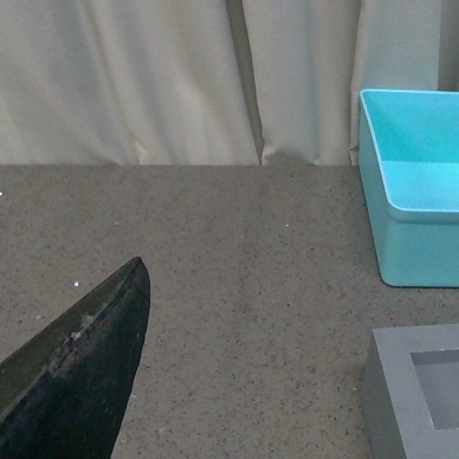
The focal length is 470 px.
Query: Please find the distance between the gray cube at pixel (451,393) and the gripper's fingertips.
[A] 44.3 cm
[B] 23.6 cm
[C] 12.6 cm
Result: [B]
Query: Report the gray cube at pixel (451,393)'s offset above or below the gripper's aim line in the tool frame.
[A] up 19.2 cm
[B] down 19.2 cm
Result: [B]
